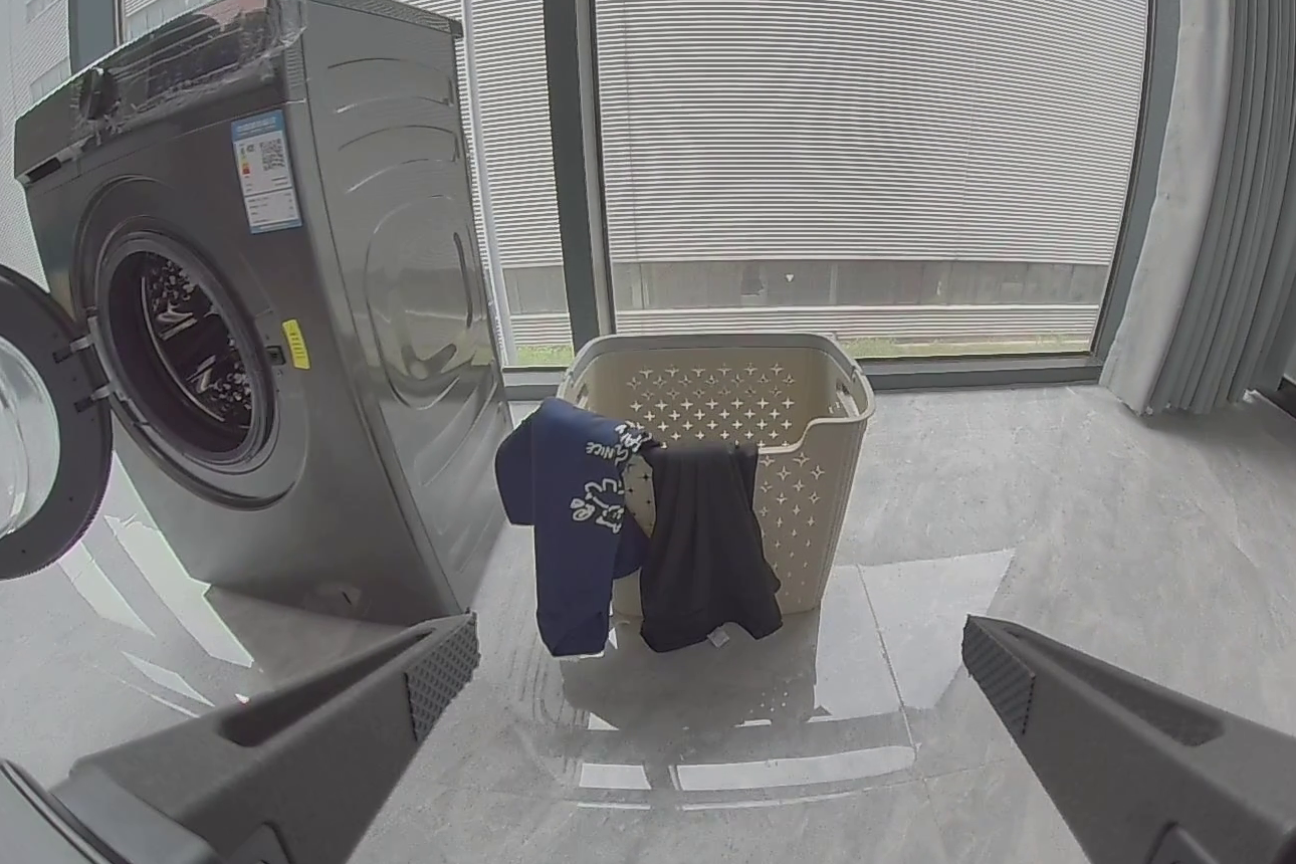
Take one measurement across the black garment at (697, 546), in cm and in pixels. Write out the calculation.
Real size ≈ 13.1 cm
Opposite edges: (648, 549), (761, 543)
Size in pixels = √((761 - 648)² + (549 - 543)²) = 113 px
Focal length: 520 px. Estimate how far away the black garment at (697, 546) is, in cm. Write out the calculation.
Distance = focal length × real size / size in pixels = 520 × 13.1 / 113 = 60.3 cm
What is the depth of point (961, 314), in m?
1.349
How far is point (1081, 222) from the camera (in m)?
1.234
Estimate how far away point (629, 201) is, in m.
1.191
